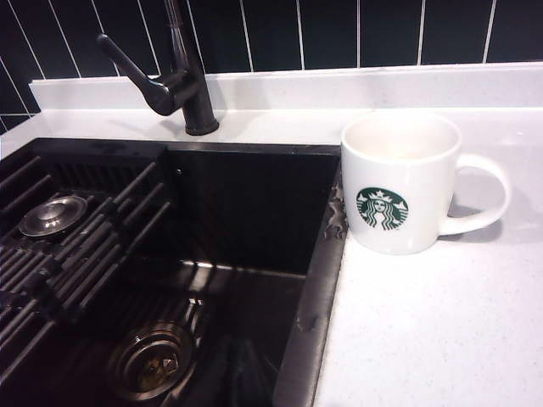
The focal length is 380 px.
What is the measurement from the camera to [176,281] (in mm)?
600

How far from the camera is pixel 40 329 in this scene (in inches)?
14.90

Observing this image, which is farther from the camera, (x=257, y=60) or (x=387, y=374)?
(x=257, y=60)

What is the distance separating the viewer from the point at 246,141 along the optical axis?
1.692 feet

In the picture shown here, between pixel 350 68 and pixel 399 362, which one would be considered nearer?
pixel 399 362

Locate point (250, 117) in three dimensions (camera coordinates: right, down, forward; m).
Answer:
(-0.038, -0.127, 0.576)

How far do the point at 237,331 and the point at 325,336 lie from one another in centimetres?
28.1

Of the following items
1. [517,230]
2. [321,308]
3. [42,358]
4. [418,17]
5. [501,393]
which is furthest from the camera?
[42,358]

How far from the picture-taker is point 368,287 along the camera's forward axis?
29.3cm

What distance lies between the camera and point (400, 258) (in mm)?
313

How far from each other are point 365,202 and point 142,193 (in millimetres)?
350

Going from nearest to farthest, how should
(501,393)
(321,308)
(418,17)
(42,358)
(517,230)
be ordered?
(501,393), (321,308), (517,230), (418,17), (42,358)

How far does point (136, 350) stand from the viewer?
519 mm

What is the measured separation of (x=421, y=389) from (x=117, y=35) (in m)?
0.612

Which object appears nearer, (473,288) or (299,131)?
(473,288)

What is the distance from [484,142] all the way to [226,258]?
38.5cm

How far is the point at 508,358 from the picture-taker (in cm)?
23.5

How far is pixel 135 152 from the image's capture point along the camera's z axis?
50.8 cm

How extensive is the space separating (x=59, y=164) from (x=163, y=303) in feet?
0.818

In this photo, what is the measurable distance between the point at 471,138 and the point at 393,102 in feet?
0.397

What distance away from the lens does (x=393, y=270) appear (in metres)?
0.303

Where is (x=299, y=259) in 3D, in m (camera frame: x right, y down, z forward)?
(0.033, 0.083, 0.553)

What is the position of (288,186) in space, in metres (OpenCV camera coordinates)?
(0.015, -0.019, 0.488)
